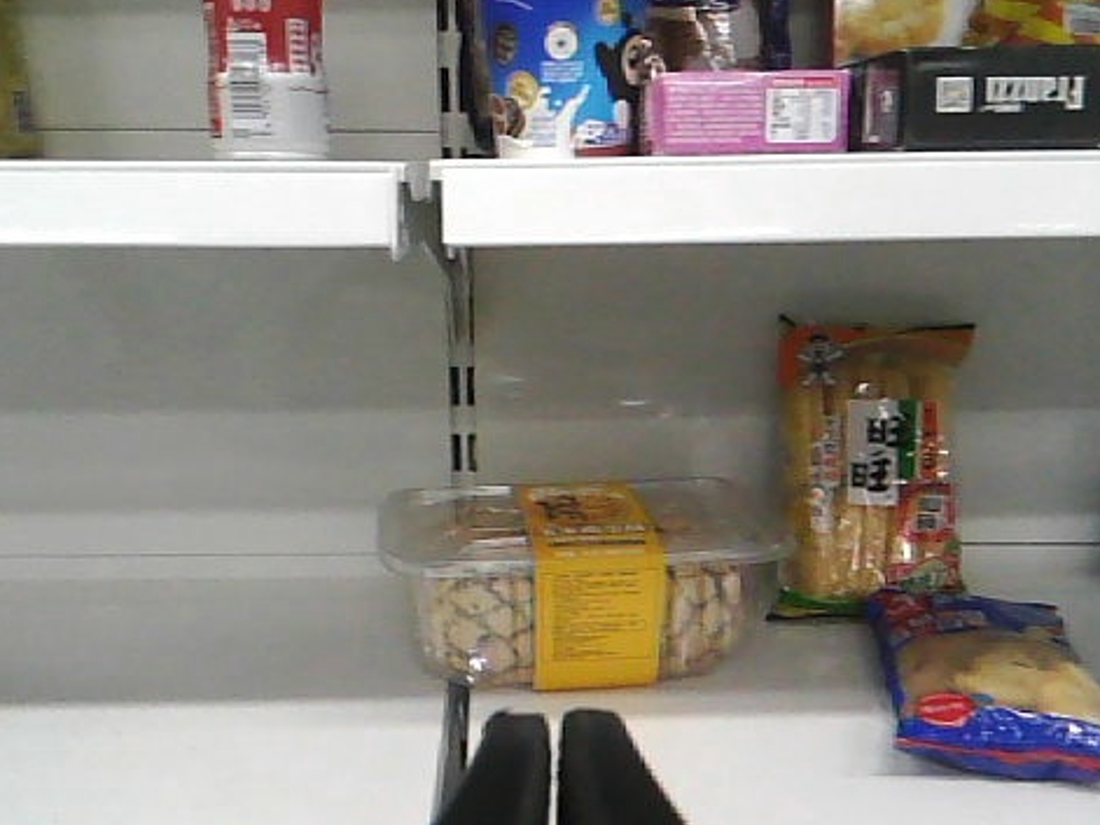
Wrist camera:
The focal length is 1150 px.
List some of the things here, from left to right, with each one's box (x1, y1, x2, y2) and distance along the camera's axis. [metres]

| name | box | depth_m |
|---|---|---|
| clear plastic food container | [378, 477, 789, 687] | 0.636 |
| pink box | [642, 70, 848, 157] | 0.503 |
| yellow package | [775, 323, 974, 617] | 0.751 |

